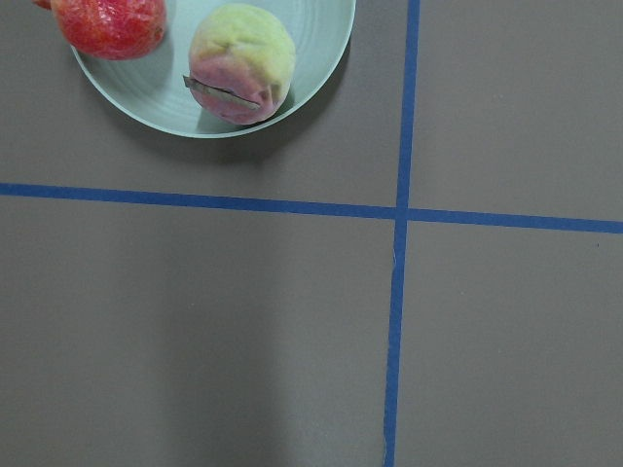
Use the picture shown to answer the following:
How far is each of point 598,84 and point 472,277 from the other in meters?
0.20

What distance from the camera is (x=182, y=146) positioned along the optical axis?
0.38 metres

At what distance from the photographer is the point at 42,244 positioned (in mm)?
375

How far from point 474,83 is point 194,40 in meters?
0.23

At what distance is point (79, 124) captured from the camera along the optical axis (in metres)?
0.38

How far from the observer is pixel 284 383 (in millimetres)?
377

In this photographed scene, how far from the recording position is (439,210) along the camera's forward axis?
1.252 feet

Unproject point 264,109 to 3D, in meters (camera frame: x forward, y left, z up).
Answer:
(0.329, 0.035, 0.090)

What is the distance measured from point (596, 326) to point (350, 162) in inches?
9.91

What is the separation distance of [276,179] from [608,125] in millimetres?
289

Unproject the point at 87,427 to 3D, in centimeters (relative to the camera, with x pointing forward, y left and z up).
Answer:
(37.4, 18.8, -16.4)

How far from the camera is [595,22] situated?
0.39m

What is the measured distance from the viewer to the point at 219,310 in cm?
37.7

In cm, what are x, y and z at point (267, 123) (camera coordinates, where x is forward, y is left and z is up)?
(35.2, 3.5, 8.5)

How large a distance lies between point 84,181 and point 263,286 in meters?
0.17

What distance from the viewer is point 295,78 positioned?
14.81 inches

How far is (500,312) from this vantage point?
381mm

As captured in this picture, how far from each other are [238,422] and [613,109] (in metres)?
0.42
